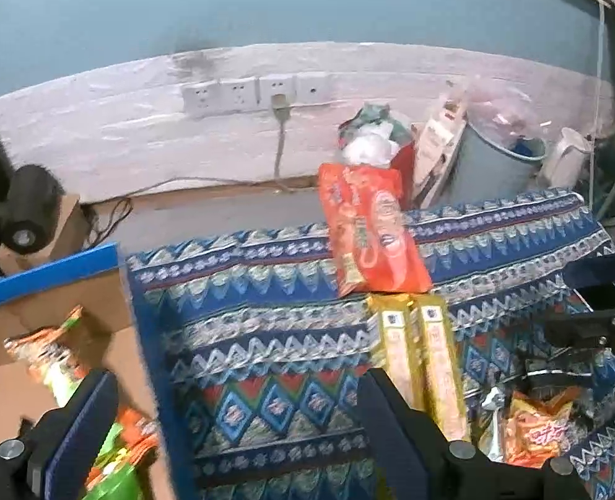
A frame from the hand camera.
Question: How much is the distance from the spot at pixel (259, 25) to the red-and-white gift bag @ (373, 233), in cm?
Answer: 57.6

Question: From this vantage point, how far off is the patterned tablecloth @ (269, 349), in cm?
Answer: 32.3

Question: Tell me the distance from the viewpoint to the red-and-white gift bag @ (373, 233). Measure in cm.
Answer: 39.2

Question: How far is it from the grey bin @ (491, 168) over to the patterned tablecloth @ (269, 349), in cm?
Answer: 76.8

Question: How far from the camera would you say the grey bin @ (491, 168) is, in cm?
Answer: 84.2

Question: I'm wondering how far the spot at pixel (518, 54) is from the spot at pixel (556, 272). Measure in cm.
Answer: 74.3

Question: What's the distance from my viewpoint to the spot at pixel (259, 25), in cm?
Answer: 70.5

